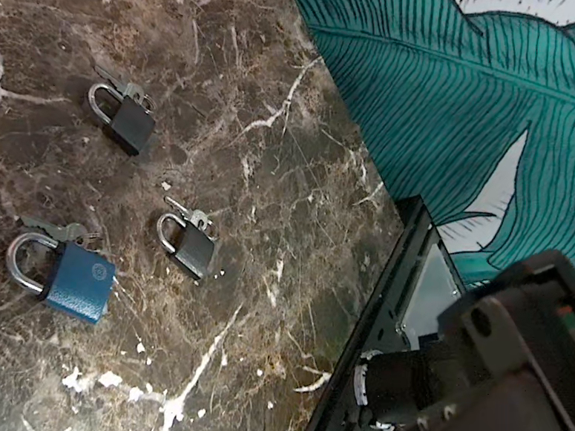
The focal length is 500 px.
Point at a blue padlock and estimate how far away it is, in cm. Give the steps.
Location: (76, 291)
Edge pixels: (15, 239), (111, 289)
Span in the image = √((111 − 15)² + (289 − 239)²) = 108 px
Real span ≈ 6.1 cm
Distance = focal length × real span ÷ span in the image = 500 × 6.1 ÷ 108 = 28.2 cm
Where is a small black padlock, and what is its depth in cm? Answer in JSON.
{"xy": [131, 124], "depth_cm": 35.6}
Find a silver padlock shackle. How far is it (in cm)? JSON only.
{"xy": [42, 238], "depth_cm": 29.1}
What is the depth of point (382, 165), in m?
0.727
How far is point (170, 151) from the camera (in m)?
0.393
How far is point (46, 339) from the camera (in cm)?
28.9
